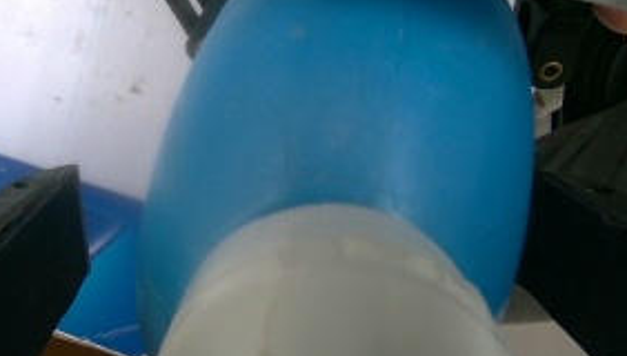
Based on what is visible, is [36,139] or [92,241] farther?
[36,139]

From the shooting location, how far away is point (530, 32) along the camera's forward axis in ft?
0.34

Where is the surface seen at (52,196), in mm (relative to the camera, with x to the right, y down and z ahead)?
(-54, 4, 93)

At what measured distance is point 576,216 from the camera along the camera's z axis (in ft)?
0.32

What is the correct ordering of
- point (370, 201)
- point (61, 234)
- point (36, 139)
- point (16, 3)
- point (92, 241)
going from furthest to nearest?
point (36, 139)
point (16, 3)
point (92, 241)
point (61, 234)
point (370, 201)

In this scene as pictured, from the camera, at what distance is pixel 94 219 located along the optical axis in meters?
0.30

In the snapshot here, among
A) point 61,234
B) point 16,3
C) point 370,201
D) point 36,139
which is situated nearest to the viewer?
point 370,201

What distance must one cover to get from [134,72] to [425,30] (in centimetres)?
28.6

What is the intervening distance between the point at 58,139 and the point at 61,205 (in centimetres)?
27.2

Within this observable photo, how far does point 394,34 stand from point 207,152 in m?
0.04

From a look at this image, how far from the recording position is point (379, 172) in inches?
2.87

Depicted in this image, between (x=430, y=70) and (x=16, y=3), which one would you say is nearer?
(x=430, y=70)

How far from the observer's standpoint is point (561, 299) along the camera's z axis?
4.04 inches

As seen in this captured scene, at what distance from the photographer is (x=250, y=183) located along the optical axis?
7.7cm

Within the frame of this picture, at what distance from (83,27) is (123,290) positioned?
0.613ft

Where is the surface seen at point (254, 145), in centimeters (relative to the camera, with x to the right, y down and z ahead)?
(-1.0, -0.5, 7.9)

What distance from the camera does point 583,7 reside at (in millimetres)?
96

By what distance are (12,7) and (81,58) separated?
0.191ft

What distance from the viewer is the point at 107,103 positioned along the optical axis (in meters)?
0.33

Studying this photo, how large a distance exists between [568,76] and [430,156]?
0.05m

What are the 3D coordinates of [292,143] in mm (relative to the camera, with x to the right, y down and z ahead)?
(-4, -6, 79)

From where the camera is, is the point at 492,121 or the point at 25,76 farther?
the point at 25,76

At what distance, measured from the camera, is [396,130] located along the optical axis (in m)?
0.08
